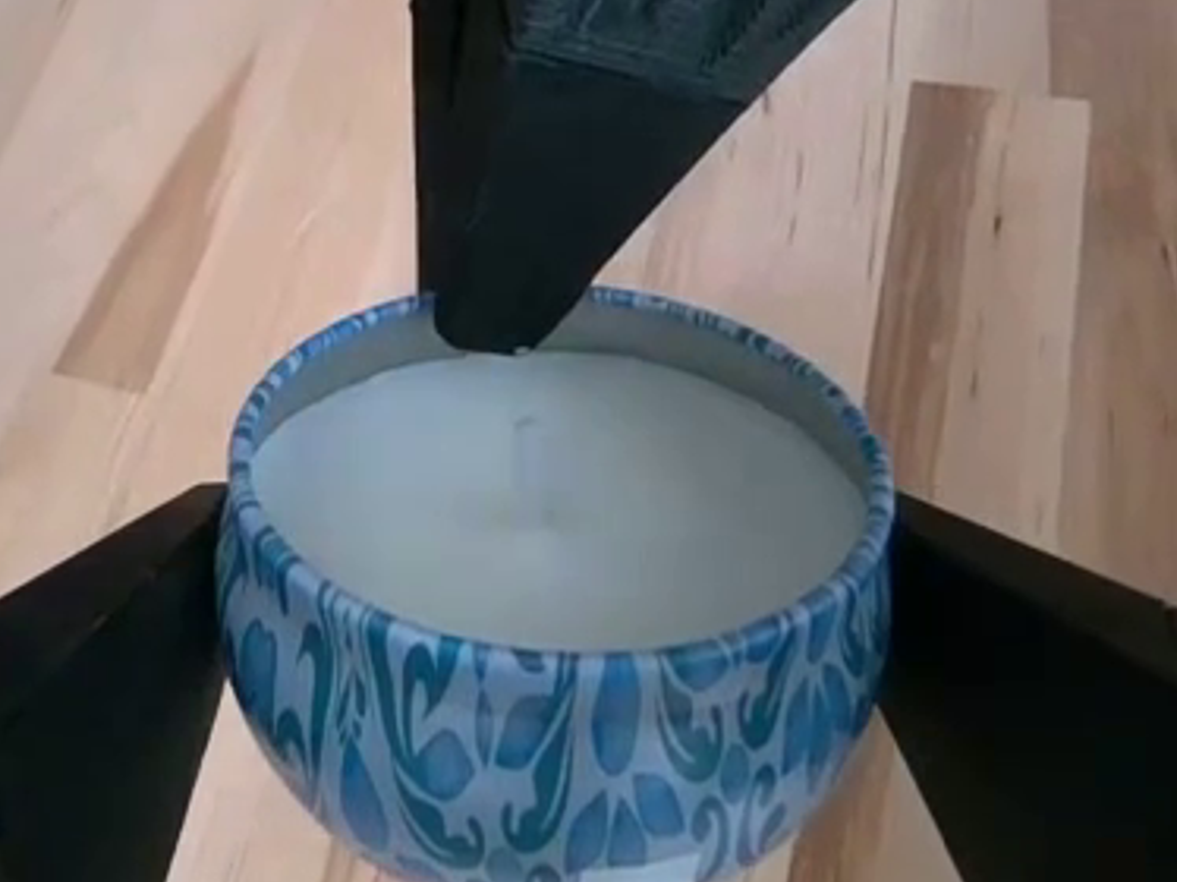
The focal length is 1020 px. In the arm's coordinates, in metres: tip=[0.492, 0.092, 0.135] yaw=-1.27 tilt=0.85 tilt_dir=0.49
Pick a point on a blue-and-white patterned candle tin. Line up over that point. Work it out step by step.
Blue-and-white patterned candle tin: pixel (549, 751)
Spot straight below the gripper: (559, 520)
Offset right in the picture: about 0.001 m
Offset up in the picture: about -0.026 m
Picture right, in the arm's axes = (cos(yaw), sin(yaw)) = (cos(-1.27), sin(-1.27)) = (0.296, -0.955)
Picture up, in the arm's axes = (-sin(yaw), cos(yaw)) = (0.955, 0.296)
Move = offset right * picture right + offset up * picture up = 0.001 * (0.296, -0.955) + (-0.026) * (0.955, 0.296) = (-0.025, -0.009) m
New position = tip + move = (0.492, 0.092) + (-0.025, -0.009) = (0.467, 0.083) m
Distance to move = sqrt((-0.025)^2 + (-0.009)^2) = 0.027 m
Lined up already (within 0.02 m)? 0.027 >= 0.02, so no
